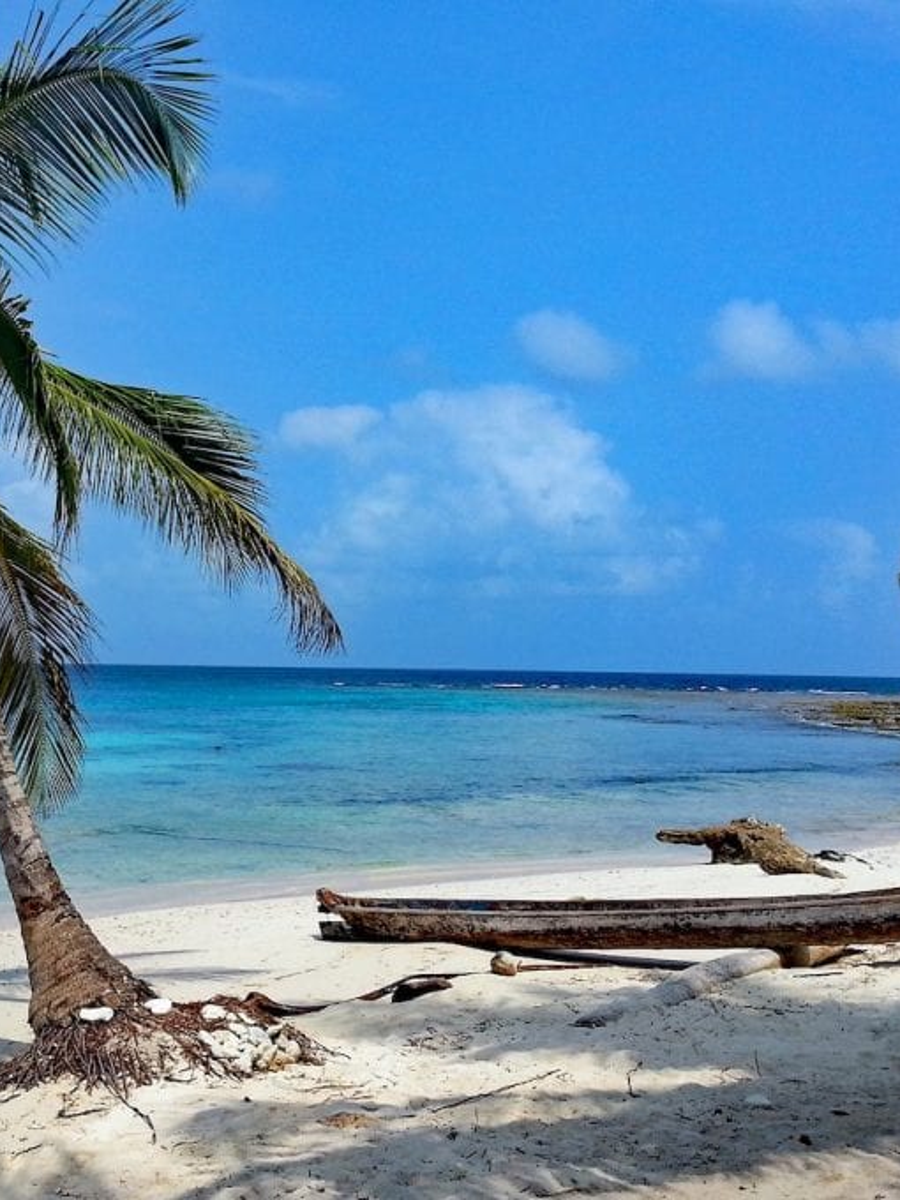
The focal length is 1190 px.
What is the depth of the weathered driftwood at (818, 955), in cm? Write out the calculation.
Opposite edges: (778, 954), (847, 954)
Physical size ≈ 37.0 cm
Size in pixels = 847 - 778 = 69 px
Distance from the camera = focal length × physical size / size in pixels = 1190 × 37.0 / 69 = 638.1 cm
